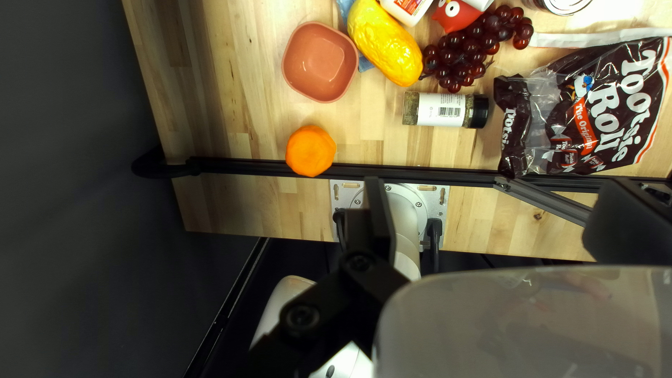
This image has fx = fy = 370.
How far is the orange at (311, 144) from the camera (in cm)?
51.5
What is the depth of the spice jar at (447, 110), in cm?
46.6
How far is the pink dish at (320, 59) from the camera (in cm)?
48.7
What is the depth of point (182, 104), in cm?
57.9
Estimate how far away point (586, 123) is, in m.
0.449
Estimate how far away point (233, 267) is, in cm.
97.3
